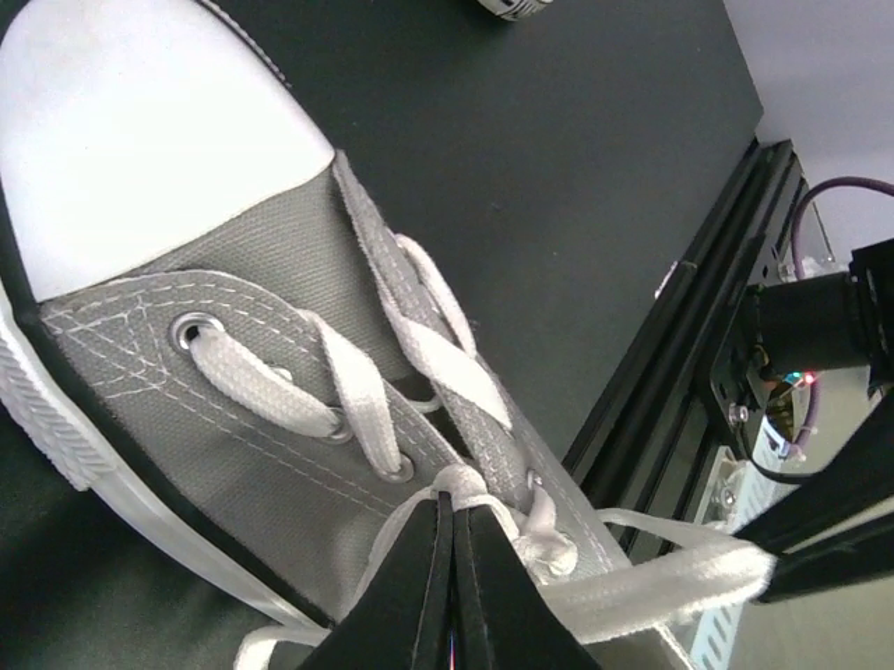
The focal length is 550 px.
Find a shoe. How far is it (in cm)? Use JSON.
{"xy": [240, 362], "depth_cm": 9.9}
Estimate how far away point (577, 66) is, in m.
0.292
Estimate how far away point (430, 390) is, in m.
0.118
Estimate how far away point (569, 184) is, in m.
0.268
